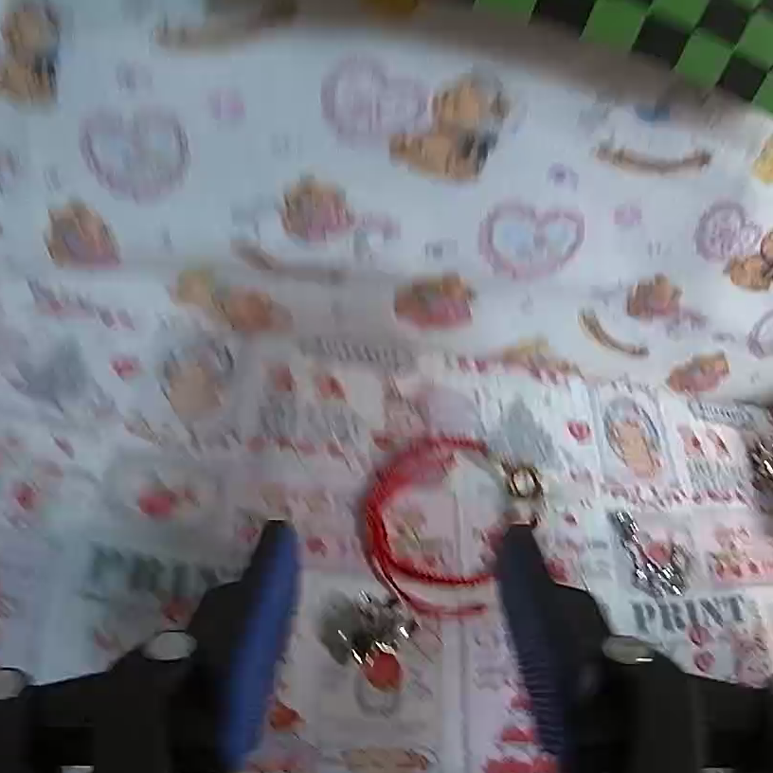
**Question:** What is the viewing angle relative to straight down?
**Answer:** 40°

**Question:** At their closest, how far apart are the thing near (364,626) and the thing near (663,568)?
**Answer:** 3.3 in

